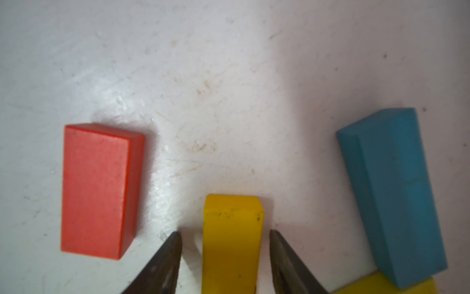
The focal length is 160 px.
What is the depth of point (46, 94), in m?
0.08
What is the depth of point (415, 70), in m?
0.09
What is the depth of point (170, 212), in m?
0.10
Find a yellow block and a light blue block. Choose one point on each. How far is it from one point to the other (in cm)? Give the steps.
Yellow block: pixel (234, 214), depth ≈ 8.0 cm
Light blue block: pixel (381, 144), depth ≈ 7.8 cm
Difference in the image plane ≈ 7.7 cm
Depth difference = 8.0 − 7.8 = 0.2 cm
Total distance = √(difference in the image plane² + depth difference²) = √(7.7² + 0.2²) = 7.7 cm
